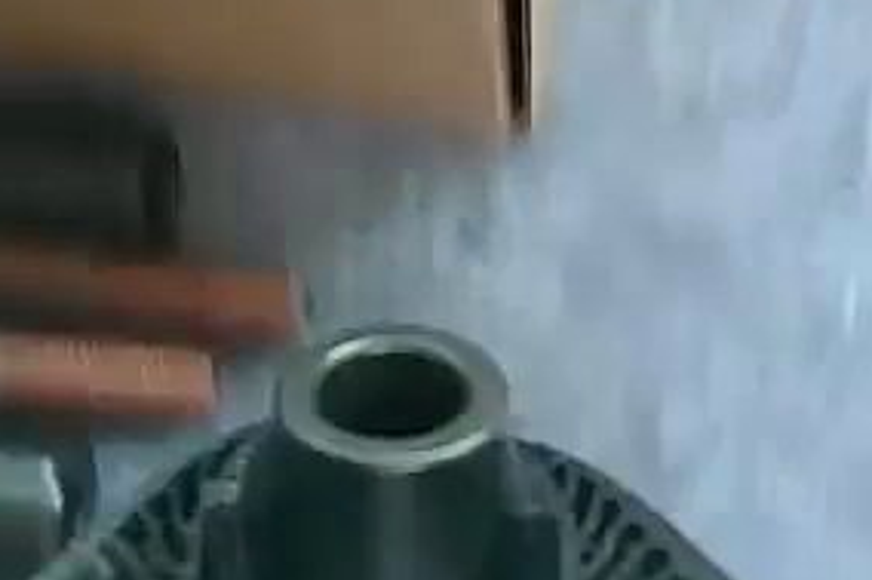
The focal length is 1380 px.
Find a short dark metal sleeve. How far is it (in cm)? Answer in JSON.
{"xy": [379, 464], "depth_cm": 10.3}
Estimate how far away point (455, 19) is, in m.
0.181
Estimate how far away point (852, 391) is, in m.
0.199
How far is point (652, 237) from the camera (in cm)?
20.9
